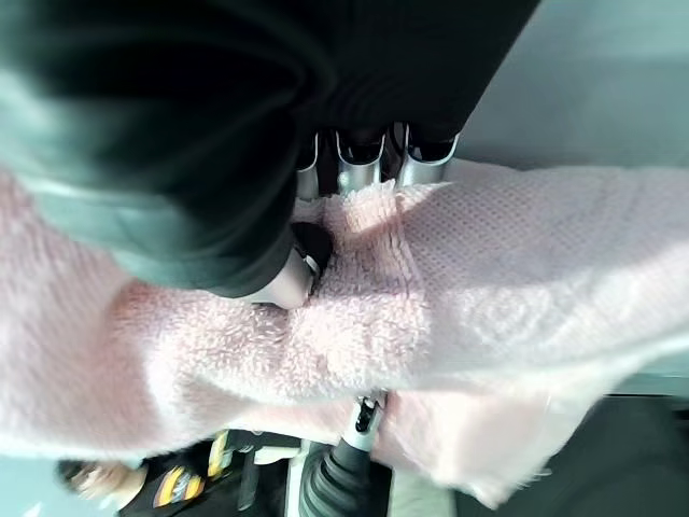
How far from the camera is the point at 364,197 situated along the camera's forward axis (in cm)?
9.8

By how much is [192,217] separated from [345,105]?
44 millimetres

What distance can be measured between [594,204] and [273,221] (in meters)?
0.125

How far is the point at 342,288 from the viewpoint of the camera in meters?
0.093

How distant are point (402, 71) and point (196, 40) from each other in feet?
0.130

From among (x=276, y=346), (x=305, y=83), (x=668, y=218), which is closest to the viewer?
(x=305, y=83)

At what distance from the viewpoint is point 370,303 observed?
0.094m

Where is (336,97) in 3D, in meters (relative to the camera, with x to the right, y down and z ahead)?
(0.002, -0.039, 0.076)

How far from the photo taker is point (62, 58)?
0.130 feet

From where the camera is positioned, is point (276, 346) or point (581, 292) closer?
point (276, 346)

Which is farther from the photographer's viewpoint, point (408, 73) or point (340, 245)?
point (340, 245)

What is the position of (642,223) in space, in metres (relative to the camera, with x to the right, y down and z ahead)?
(0.121, -0.020, 0.131)

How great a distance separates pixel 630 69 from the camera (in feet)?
0.393

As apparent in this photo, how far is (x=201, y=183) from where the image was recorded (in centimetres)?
5.6

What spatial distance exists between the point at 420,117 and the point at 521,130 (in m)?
0.081

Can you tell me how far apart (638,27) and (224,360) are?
0.168 meters

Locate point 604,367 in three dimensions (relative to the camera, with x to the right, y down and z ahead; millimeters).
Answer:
(122, 41, 150)

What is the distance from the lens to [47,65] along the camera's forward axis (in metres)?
0.040

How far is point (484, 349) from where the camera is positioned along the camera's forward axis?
115mm

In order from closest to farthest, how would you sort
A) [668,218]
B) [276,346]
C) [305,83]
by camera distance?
[305,83]
[276,346]
[668,218]

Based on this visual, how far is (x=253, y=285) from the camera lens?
0.084m

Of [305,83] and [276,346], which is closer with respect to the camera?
[305,83]

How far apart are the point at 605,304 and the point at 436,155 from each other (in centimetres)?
9.8
